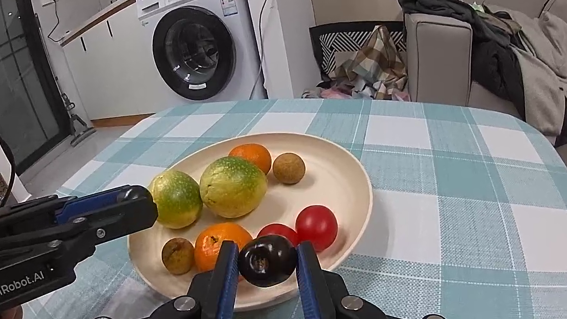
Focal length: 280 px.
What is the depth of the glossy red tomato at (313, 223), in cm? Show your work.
Physical size ≈ 2.8 cm
Edge pixels: (299, 214), (335, 238)
Size in the image = √((335 - 299)² + (238 - 214)²) = 43 px
Depth = focal length · physical size / size in the image = 280 · 2.8 / 43 = 18.2 cm
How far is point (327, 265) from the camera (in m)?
0.166
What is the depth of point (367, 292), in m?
0.157
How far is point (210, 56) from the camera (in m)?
1.365
